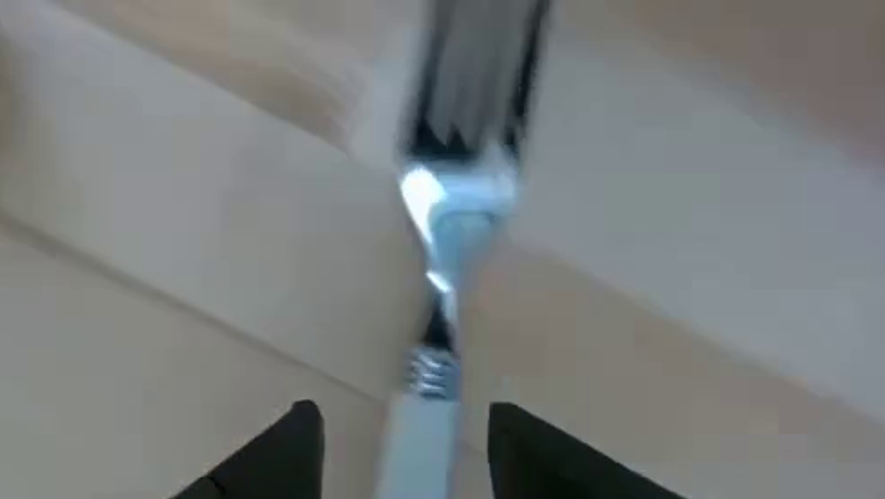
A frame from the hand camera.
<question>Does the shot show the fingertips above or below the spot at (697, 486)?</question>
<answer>Above.</answer>
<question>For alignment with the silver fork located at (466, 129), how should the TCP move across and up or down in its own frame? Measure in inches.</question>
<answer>Right by 0.5 inches, up by 2.0 inches.</answer>
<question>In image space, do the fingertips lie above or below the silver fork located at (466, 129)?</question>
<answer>Below.</answer>
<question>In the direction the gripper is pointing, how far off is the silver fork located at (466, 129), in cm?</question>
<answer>3.3 centimeters.</answer>
